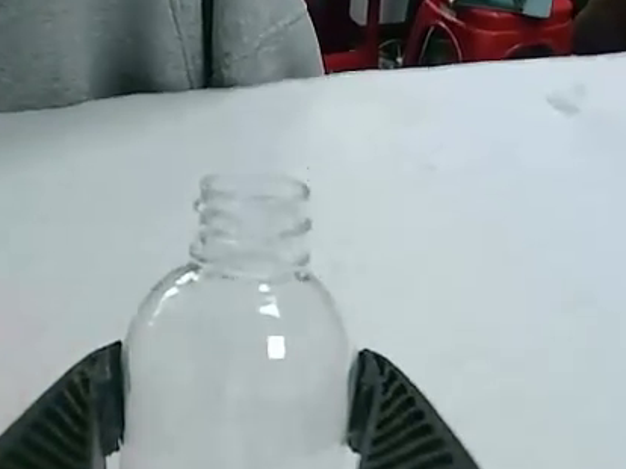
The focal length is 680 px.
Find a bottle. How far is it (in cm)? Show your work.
Pixel: (236, 350)
Edge pixels: (126, 401), (347, 404)
Span in the image = sqrt((347 - 126)^2 + (404 - 401)^2) = 221 px
Actual span: about 4.1 cm
Distance = focal length * actual span / span in the image = 680 * 4.1 / 221 = 12.6 cm
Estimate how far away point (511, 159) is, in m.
0.42
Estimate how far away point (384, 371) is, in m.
0.13
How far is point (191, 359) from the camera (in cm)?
12.2
